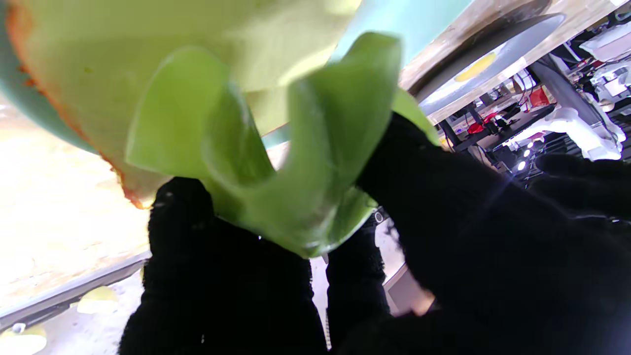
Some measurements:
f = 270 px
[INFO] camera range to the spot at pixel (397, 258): 72 cm
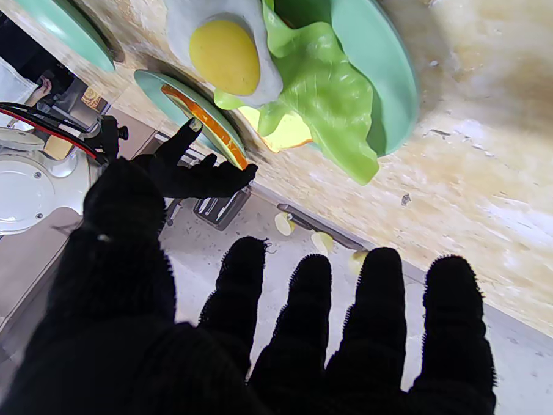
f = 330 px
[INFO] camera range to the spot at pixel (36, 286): 71 cm
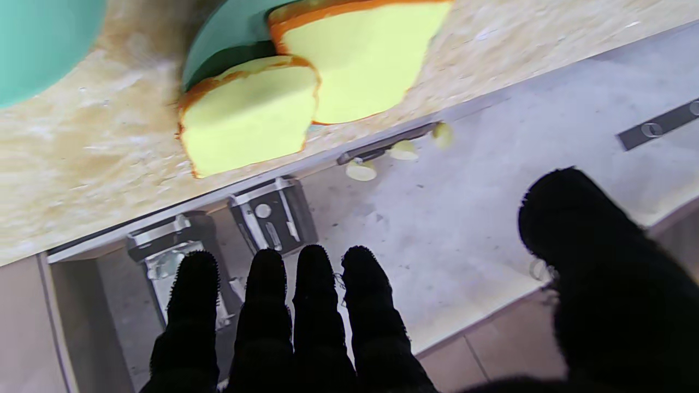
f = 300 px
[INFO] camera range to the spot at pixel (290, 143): 27 cm
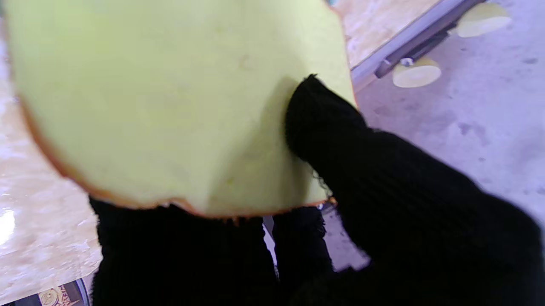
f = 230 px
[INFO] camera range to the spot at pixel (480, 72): 25 cm
